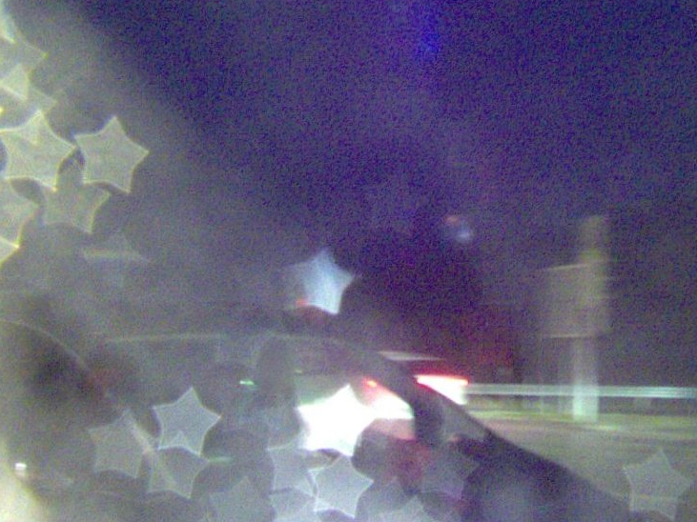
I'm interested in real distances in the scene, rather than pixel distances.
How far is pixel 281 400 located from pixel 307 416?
15cm

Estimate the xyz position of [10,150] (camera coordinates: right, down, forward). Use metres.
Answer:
(-1.02, -0.32, 2.96)

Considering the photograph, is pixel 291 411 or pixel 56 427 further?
pixel 56 427

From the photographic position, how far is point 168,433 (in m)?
4.86

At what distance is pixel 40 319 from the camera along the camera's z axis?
4112 mm

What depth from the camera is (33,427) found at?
5768 mm

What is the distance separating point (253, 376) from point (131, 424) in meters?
0.81

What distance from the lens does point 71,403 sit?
5977 mm

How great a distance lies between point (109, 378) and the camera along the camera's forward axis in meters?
4.91

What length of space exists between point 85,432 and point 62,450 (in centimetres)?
25

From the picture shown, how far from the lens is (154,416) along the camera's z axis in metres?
4.98

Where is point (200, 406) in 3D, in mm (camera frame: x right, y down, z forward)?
(-719, 691, 4617)

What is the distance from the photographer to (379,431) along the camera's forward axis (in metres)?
4.33

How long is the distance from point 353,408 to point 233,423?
2.01 feet

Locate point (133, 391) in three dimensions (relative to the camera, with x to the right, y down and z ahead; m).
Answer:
(-1.12, 0.67, 4.97)

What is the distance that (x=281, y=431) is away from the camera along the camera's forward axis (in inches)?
181

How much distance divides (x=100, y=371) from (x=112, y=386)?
13 centimetres

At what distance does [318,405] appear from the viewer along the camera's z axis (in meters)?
4.48

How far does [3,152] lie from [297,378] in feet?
6.58

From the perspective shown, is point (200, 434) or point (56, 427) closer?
point (200, 434)
